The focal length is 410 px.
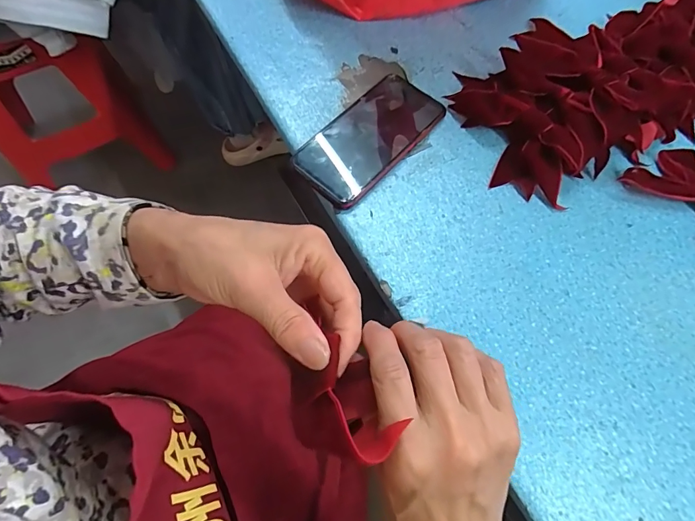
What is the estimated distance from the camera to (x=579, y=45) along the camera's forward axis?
0.402 m

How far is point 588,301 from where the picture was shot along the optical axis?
33.9 cm

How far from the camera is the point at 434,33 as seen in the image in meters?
0.457

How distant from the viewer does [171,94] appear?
1167mm

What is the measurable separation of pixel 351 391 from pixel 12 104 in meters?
1.516

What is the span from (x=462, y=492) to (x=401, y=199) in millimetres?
241

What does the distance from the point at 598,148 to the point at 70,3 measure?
2.483ft

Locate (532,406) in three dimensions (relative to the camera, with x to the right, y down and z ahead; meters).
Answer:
(0.138, 0.108, 0.306)

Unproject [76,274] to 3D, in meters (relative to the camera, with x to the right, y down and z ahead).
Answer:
(-0.178, 0.009, 0.269)

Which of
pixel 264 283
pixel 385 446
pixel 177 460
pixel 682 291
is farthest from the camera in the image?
pixel 682 291

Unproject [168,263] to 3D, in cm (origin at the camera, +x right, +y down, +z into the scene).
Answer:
(-9.8, 0.1, 22.4)

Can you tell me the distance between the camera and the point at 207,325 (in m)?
0.506

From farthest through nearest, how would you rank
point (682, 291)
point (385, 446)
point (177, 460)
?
point (682, 291) → point (177, 460) → point (385, 446)

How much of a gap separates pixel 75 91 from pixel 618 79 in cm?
141.0

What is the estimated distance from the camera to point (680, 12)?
438mm

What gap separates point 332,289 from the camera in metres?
0.219

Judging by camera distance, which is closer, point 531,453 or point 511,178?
point 531,453

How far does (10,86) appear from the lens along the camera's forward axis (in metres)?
1.153

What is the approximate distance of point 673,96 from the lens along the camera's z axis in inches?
15.27

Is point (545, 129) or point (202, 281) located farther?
point (545, 129)

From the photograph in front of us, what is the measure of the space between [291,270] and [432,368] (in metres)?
0.089

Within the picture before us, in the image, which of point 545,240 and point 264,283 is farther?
point 545,240

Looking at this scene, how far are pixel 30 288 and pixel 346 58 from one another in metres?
0.356
